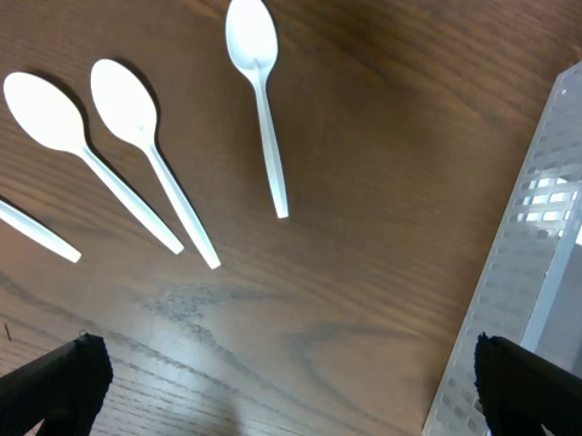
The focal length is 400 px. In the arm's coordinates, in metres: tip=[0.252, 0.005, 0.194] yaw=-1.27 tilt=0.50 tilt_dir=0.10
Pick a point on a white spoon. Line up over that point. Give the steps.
White spoon: at (251, 34)
Spot straight below the gripper: (256, 272)
Offset right in the image ≈ -0.007 m
Offset up in the image ≈ 0.178 m
Image right, in the arm's axes = (cos(yaw), sin(yaw)) = (cos(-1.27), sin(-1.27)) = (0.296, -0.955)
Image up, in the arm's axes = (-sin(yaw), cos(yaw)) = (0.955, 0.296)
Move = offset right × image right + offset up × image up = -0.007 × (0.296, -0.955) + 0.178 × (0.955, 0.296) = (0.168, 0.059) m
Target = tip + move = (0.252, 0.005) + (0.168, 0.059) = (0.420, 0.064) m
Distance to move = √(0.168² + 0.059²) = 0.178 m
Lined up before moving (within 0.02 m)? 0.178 ≥ 0.02, so no
